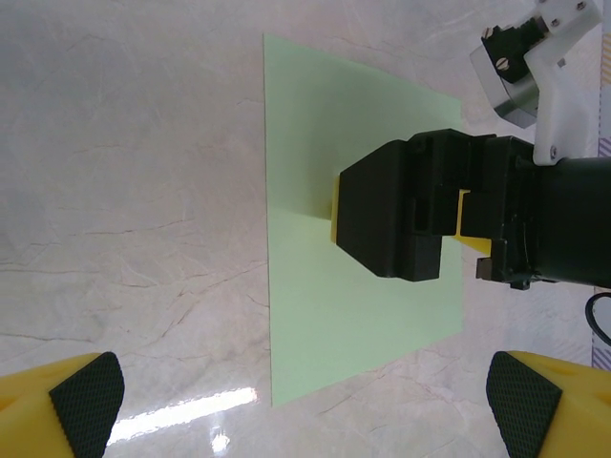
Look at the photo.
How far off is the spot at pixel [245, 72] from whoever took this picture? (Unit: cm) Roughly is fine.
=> roughly 19 centimetres
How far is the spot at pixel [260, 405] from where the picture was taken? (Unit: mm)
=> roughly 194 millimetres
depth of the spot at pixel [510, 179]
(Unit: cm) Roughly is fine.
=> roughly 15 centimetres
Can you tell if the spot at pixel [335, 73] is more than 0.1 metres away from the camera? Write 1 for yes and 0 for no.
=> 1
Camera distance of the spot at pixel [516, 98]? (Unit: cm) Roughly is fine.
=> roughly 18 centimetres
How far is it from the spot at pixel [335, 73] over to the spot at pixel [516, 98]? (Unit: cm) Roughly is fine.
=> roughly 10 centimetres
